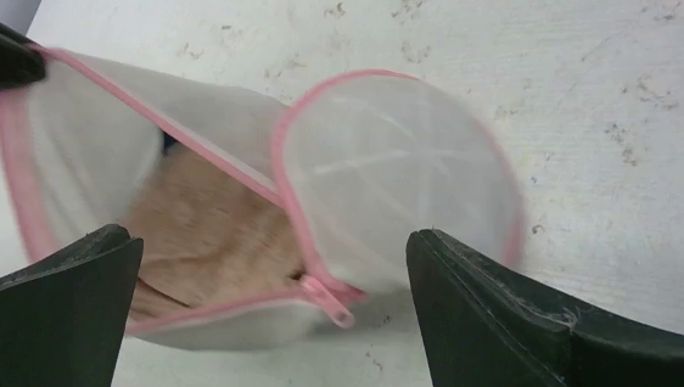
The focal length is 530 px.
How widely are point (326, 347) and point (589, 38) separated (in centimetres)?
26.1

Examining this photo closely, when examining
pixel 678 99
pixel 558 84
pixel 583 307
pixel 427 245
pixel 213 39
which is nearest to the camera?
pixel 583 307

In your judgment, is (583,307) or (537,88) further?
(537,88)

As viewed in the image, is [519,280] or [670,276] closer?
[519,280]

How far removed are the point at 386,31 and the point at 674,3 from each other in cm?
18.6

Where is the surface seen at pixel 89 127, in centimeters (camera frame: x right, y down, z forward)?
(-13.3, -3.5, 26.4)

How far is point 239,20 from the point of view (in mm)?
505

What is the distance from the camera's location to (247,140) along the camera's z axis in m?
0.278

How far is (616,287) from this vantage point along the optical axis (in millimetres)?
298

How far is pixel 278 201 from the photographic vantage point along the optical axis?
9.68 inches

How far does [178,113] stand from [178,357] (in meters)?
0.228

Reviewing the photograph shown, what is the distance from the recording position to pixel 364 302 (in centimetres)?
35.3

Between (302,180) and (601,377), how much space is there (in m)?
0.191

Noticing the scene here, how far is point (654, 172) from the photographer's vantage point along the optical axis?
309 mm

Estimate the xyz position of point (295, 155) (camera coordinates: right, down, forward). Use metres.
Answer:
(-0.024, -0.019, 0.258)

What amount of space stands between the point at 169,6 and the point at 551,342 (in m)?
0.581

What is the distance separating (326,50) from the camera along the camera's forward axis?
44.2 cm

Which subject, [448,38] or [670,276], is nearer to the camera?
[670,276]

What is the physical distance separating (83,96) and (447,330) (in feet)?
0.718

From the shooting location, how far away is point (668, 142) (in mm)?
311

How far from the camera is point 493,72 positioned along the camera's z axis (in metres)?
0.370

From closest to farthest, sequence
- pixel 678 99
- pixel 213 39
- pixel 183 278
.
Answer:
1. pixel 183 278
2. pixel 678 99
3. pixel 213 39

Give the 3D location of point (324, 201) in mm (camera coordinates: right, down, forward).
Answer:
(-9, 4, 248)
